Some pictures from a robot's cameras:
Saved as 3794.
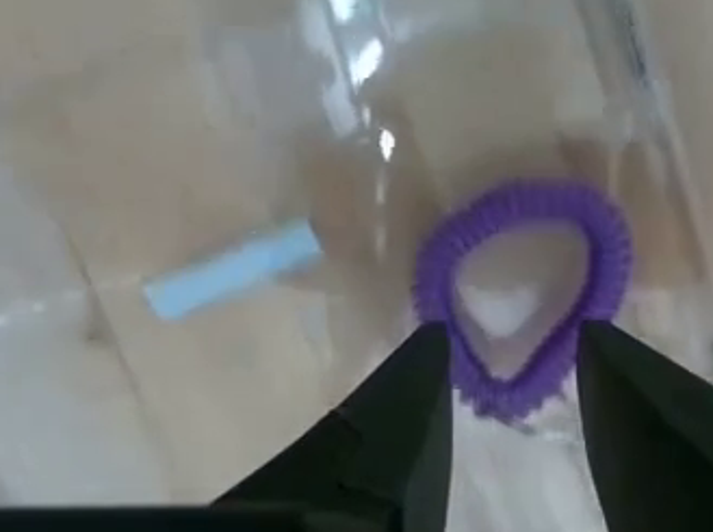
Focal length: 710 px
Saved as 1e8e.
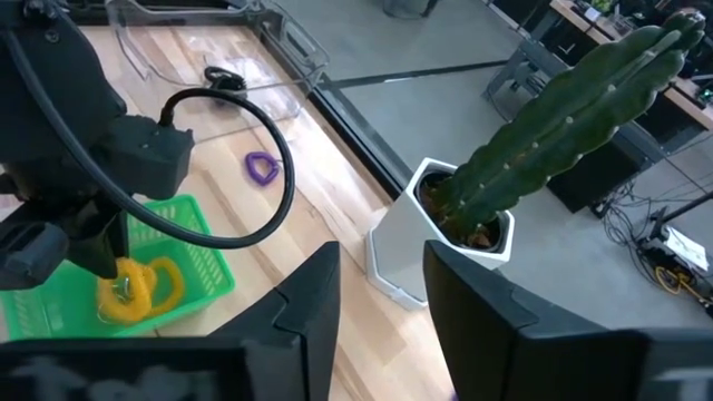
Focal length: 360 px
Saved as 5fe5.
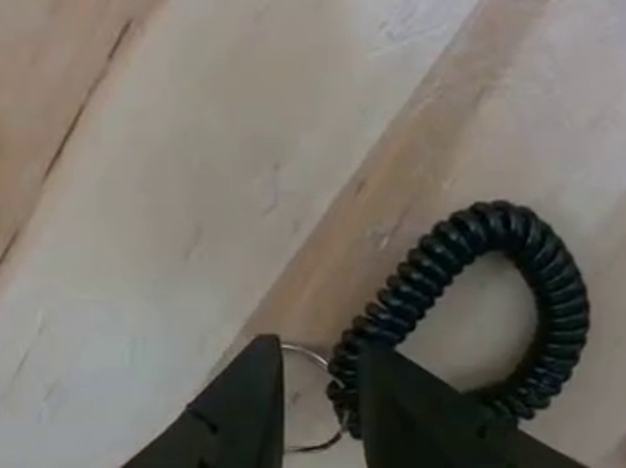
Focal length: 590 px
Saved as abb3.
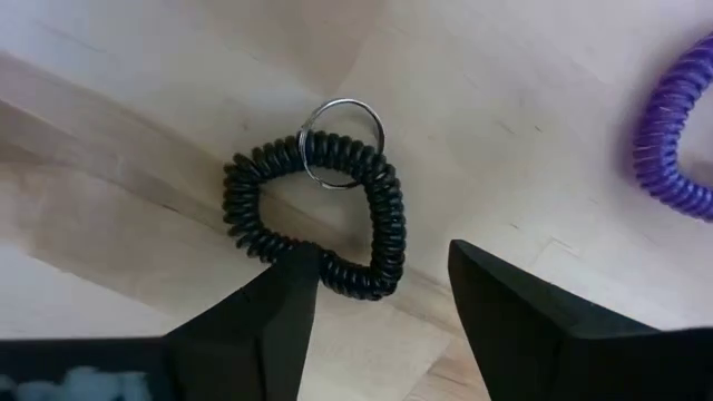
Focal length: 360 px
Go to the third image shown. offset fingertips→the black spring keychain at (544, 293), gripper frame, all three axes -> right by 0.042m / up by 0.010m / forward by 0.009m
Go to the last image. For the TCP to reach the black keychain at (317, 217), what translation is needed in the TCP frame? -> left by 0.022m / up by 0.011m / forward by 0.007m
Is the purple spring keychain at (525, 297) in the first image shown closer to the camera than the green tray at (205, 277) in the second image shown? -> yep
